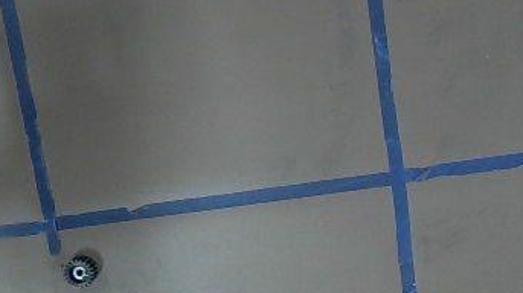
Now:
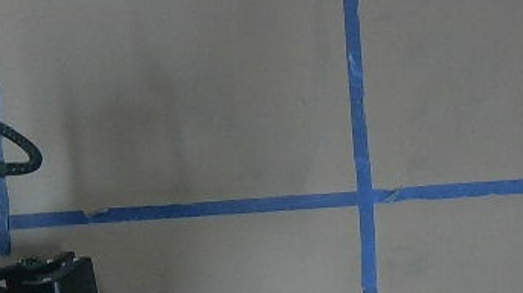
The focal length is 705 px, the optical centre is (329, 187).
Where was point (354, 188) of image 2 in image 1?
[386, 169]
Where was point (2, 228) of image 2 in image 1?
[51, 229]
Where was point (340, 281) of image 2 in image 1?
[378, 259]
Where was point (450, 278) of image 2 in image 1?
[484, 249]
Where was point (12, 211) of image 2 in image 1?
[59, 212]
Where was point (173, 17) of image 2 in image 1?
[196, 12]
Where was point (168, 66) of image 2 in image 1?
[196, 61]
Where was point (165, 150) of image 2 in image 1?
[199, 144]
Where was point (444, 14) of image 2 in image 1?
out of view
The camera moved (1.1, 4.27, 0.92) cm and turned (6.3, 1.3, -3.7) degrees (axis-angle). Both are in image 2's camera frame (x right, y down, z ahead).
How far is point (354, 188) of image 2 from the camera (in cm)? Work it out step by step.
Same point in image 1: (386, 169)
Lens distortion: small
With the camera's turn undone = (386, 169) rotated by (-6.3, -1.3, 3.7) degrees = (369, 250)
Disparity in y = 250 - 188 = 62 px
Pixels from centre = 250 - 187 = 63 px
Depth = (focal length · move down - pixels from centre · move ahead) / disparity = (705 · 4.27 - 63 · 0.92) / 62 = (3010.35 - 57.96) / 62 = 2952.39 / 62 = 47.6 cm
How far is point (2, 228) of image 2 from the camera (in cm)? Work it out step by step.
Same point in image 1: (51, 229)
Lens distortion: small
With the camera's turn undone = (51, 229) rotated by (-6.3, -1.3, 3.7) degrees = (24, 289)
Disparity in y = 289 - 228 = 61 px
Pixels from centre = 289 - 187 = 102 px
Depth = (focal length · move down - pixels from centre · move ahead) / disparity = (705 · 4.27 - 102 · 0.92) / 61 = (3010.35 - 93.84) / 61 = 2916.51 / 61 = 47.8 cm
